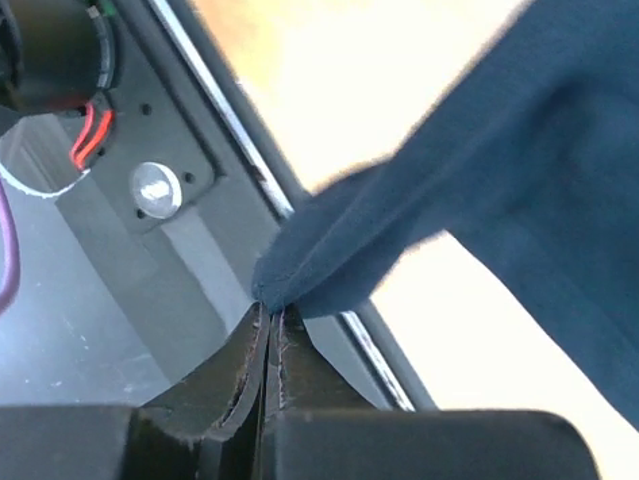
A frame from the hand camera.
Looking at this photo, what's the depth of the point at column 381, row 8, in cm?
21.5 cm.
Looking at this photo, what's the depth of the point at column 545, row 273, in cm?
21.6 cm.
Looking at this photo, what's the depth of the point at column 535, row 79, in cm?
18.2 cm.
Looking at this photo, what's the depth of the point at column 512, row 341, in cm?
23.9 cm.
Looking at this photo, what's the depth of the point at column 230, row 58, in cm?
24.8 cm.
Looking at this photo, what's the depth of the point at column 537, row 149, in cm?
19.8 cm.
